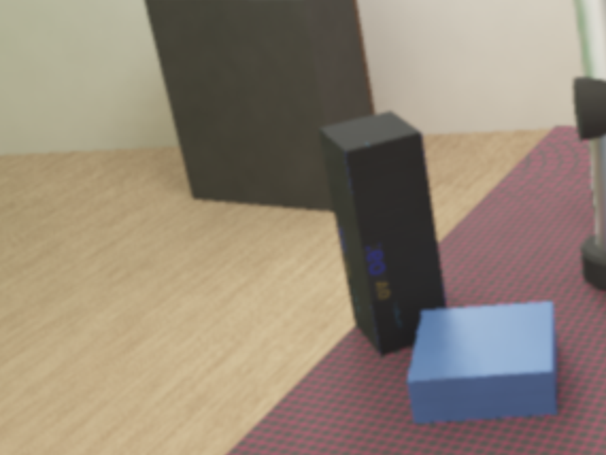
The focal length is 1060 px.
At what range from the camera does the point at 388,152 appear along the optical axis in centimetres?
87.3

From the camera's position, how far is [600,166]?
92.6cm

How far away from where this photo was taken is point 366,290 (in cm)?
92.1

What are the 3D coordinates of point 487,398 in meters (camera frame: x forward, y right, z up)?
(0.815, 0.143, -0.133)

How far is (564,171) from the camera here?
48.90 inches

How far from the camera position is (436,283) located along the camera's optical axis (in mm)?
930

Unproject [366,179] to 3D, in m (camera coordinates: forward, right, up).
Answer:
(0.876, 0.053, 0.040)

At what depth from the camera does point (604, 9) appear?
0.91 m

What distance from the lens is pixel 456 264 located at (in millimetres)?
1073

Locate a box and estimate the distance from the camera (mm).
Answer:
(383, 226), 896 mm

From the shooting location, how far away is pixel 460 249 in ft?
3.62
